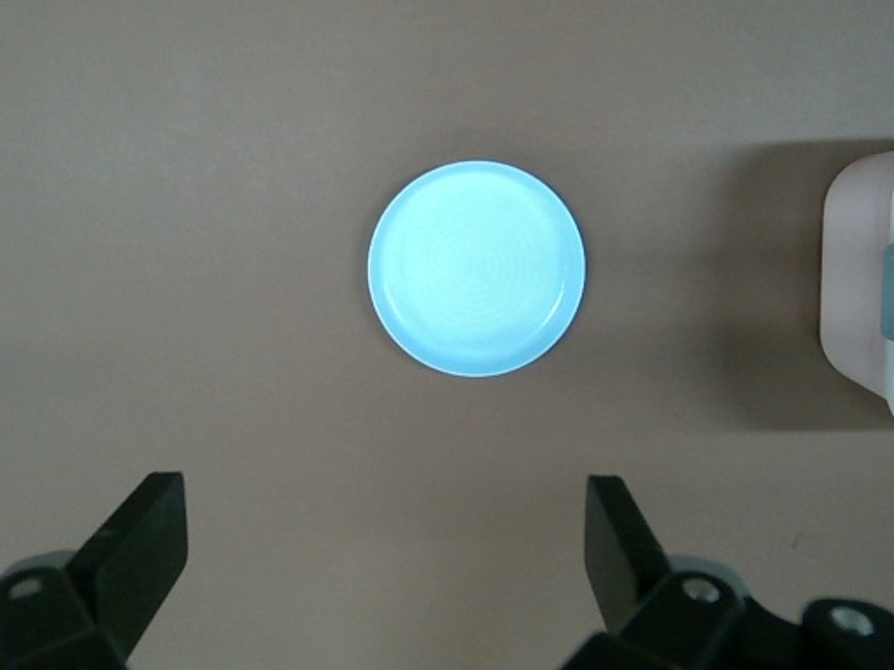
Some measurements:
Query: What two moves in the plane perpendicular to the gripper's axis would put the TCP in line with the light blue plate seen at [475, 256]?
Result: Right: 51 mm, then up: 24 mm
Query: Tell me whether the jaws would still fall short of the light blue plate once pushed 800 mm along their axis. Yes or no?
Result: No
